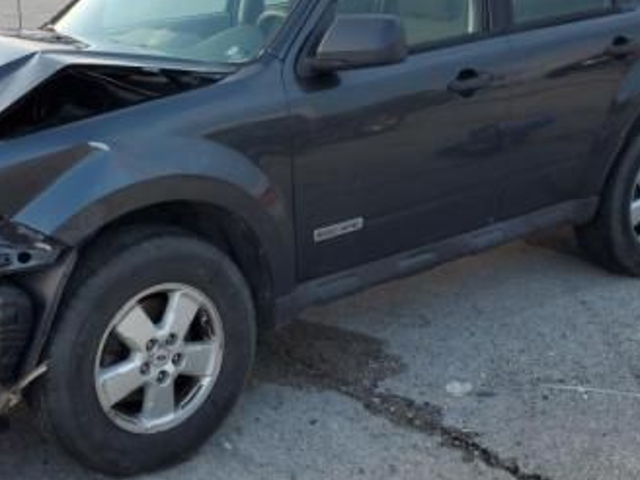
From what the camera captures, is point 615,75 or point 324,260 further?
point 615,75

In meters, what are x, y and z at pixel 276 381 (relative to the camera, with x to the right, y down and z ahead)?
(-0.19, 0.59, 4.25)

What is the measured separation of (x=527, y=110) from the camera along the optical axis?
4.61m

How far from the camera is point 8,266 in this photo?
3.01 m

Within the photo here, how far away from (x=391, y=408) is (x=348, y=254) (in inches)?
24.6

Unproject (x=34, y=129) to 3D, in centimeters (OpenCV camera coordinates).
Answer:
(-92, -35, 317)

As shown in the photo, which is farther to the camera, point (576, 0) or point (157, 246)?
point (576, 0)

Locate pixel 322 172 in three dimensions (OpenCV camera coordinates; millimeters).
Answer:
(10, -257, 3860)

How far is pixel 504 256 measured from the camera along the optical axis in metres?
5.85

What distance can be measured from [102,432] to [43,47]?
4.58ft

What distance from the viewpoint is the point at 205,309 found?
3.55 metres

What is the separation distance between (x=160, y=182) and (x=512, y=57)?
1.92 meters

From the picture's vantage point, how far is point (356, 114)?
3.93 meters

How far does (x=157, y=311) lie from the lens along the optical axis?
3.49 metres

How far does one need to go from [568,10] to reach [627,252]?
1.32m

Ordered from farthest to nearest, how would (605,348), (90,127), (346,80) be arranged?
(605,348) → (346,80) → (90,127)

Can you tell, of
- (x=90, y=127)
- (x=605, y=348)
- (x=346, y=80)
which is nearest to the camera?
(x=90, y=127)

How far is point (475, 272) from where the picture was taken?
5.59 meters

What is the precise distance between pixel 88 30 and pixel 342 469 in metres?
2.17

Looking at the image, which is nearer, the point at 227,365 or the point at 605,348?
the point at 227,365

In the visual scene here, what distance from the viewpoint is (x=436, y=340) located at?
4708 mm

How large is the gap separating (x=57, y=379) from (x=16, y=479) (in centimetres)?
55

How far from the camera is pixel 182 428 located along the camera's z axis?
354 centimetres
